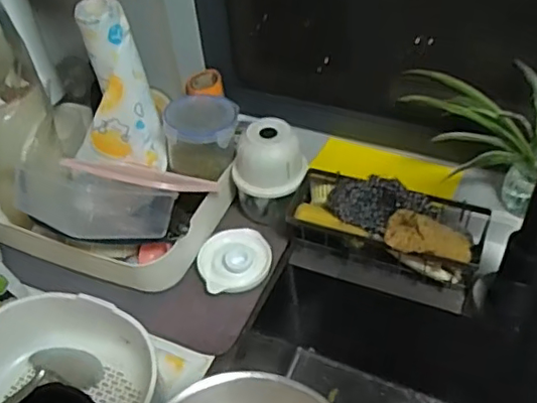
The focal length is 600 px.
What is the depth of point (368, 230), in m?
0.709
